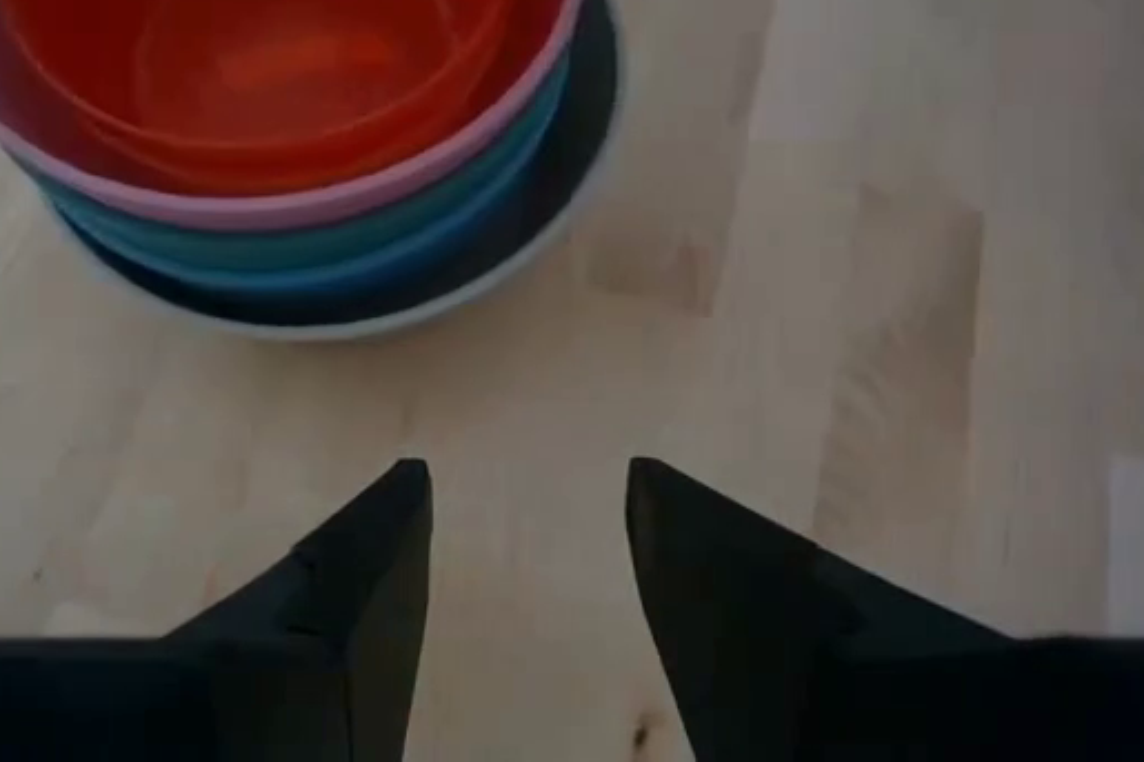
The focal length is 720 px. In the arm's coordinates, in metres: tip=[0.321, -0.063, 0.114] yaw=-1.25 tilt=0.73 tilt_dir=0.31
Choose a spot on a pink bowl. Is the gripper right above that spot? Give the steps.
Pink bowl: at (7, 98)
Where the gripper would land: (500, 579)
Error right in the image ≈ -0.119 m
Error up in the image ≈ 0.101 m
Image right, in the arm's axes = (cos(yaw), sin(yaw)) = (cos(-1.25), sin(-1.25)) = (0.315, -0.949)
Image up, in the arm's axes = (-sin(yaw), cos(yaw)) = (0.949, 0.315)
Move = error right · image right + error up · image up = -0.119 · (0.315, -0.949) + 0.101 · (0.949, 0.315) = (0.058, 0.145) m
Goal = tip + move = (0.321, -0.063) + (0.058, 0.145) = (0.379, 0.082) m
Distance to move = √(0.058² + 0.145²) = 0.156 m
Lined up (within 0.02 m)? 0.156 ≥ 0.02, so no
